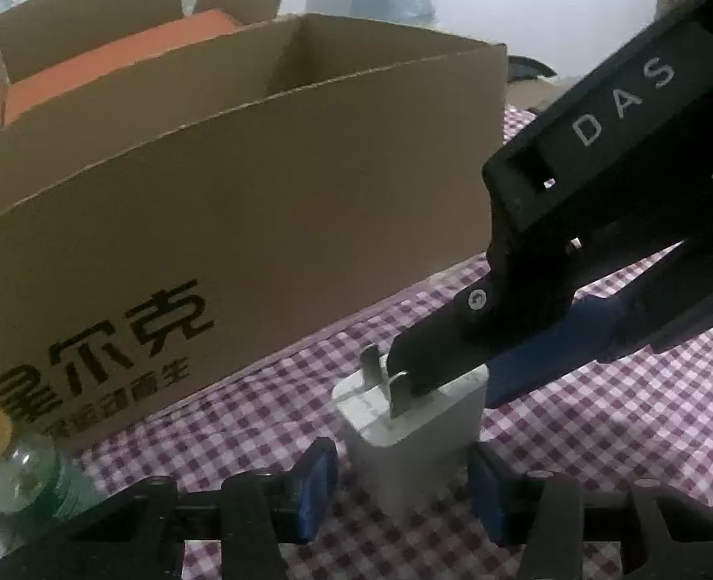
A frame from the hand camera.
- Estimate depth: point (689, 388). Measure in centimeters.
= 16.8
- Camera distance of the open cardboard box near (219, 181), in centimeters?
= 15.7
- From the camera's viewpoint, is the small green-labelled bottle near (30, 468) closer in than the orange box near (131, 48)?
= yep
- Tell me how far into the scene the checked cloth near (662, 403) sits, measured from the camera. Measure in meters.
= 0.165
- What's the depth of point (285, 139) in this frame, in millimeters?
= 162
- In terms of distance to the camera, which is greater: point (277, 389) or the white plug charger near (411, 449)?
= point (277, 389)
